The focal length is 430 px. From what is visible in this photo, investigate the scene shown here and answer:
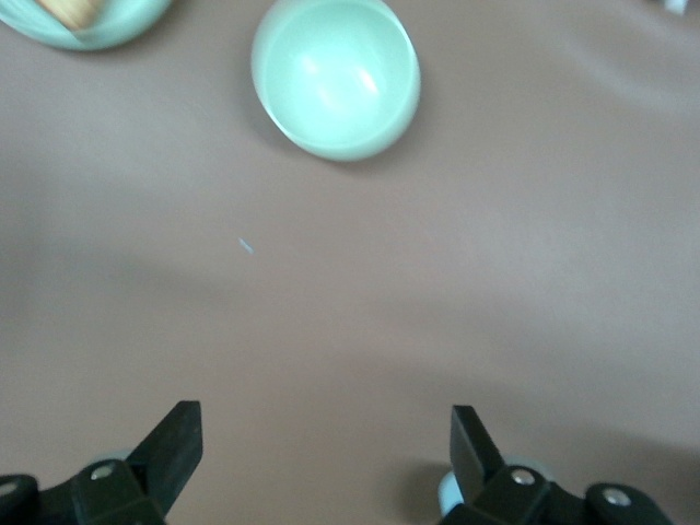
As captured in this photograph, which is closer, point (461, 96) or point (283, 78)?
point (283, 78)

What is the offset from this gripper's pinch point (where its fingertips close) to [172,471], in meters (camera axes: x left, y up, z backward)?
(0.045, 0.000, 0.036)

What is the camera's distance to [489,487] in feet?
0.341

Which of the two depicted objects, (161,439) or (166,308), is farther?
(166,308)

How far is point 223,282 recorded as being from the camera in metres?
0.422

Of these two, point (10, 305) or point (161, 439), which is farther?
point (10, 305)

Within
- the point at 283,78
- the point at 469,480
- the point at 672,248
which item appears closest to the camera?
the point at 469,480

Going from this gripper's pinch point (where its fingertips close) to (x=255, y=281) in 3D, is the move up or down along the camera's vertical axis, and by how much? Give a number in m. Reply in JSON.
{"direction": "up", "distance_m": 0.048}

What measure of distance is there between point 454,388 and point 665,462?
0.257 meters

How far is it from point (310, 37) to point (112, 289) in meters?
0.305

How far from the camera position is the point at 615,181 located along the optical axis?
43.1 centimetres

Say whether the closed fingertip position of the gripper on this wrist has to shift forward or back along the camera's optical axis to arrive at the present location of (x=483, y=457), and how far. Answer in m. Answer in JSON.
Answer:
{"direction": "back", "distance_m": 0.048}

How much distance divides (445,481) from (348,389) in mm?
146

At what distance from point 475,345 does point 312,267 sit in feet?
0.615

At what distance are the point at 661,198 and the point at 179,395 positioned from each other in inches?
21.10

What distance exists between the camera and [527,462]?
0.455m

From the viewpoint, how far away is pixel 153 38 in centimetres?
39.5

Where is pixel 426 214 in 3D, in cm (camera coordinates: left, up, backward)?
(-7.3, 5.2, -42.6)

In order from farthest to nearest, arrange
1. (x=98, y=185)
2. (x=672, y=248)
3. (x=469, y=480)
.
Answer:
1. (x=672, y=248)
2. (x=98, y=185)
3. (x=469, y=480)

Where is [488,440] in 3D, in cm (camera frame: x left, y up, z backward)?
(-4.0, -5.2, -12.6)

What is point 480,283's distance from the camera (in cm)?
43.6

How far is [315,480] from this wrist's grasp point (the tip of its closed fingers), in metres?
0.329

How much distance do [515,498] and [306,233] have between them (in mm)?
345

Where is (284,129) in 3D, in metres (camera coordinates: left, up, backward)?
(0.058, 0.117, -0.360)

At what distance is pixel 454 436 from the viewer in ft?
0.477

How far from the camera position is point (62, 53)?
392 millimetres

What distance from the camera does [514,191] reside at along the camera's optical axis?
0.427m
